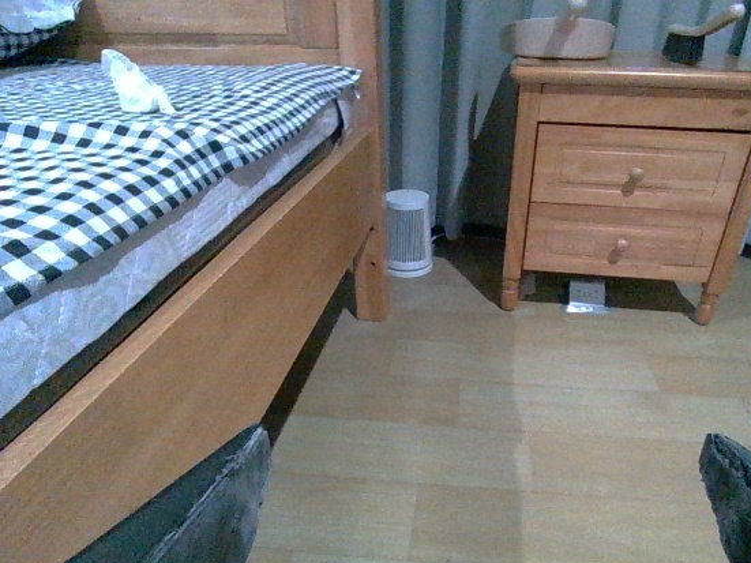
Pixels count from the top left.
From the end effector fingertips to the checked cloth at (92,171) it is 38.6 cm.
